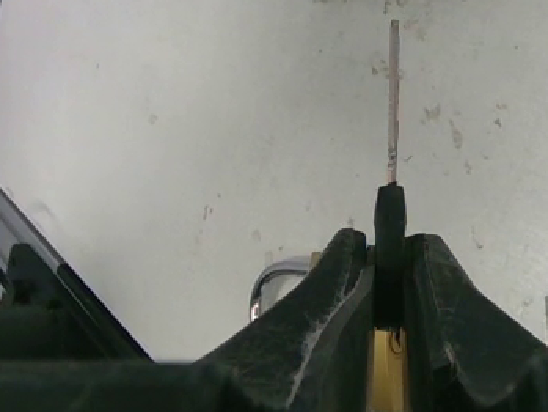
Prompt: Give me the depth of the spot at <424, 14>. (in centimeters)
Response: 28.7 cm

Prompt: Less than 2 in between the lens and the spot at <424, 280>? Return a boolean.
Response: false

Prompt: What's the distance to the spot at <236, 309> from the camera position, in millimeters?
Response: 392 mm

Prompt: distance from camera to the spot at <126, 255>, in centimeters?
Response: 48.4 cm

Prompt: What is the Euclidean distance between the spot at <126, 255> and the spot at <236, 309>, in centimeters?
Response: 12.2 cm

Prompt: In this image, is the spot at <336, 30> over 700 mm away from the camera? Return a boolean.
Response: false

